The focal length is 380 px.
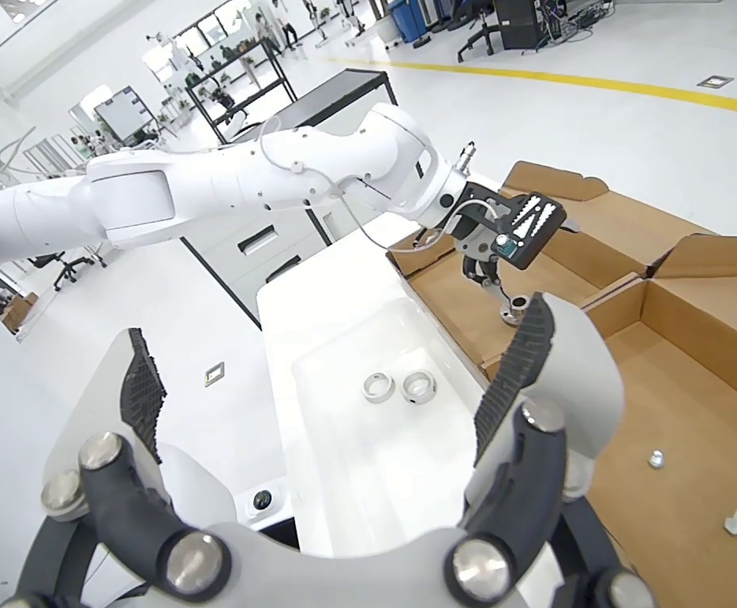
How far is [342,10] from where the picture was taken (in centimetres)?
516.5

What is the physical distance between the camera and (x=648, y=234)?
0.61 m

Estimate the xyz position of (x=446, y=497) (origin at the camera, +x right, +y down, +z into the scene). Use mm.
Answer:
(82, 216, 421)

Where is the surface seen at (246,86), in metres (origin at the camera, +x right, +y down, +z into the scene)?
(-1.531, -2.647, 4.523)

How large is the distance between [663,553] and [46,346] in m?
4.12

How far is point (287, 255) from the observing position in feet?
3.80

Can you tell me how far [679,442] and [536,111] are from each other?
2562 mm

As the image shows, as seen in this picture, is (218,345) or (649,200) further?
(218,345)

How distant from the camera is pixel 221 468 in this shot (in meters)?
1.37

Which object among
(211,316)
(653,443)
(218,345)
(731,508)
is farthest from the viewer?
(211,316)

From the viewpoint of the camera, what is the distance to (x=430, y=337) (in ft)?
1.94

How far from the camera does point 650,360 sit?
44.1 cm

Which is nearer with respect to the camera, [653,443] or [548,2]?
[653,443]

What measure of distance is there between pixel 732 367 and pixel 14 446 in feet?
2.33

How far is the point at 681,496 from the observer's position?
342mm

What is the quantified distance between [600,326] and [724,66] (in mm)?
2503

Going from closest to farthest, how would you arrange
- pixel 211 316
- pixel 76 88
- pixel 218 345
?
1. pixel 218 345
2. pixel 211 316
3. pixel 76 88

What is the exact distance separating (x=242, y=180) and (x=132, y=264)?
384.7 cm

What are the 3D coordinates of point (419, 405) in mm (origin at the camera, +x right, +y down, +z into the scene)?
(62, 140, 519)

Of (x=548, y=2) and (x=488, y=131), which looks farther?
(x=548, y=2)

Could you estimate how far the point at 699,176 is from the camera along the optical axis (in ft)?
5.00

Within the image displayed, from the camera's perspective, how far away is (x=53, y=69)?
15.164 ft

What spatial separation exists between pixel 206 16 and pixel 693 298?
6449 mm
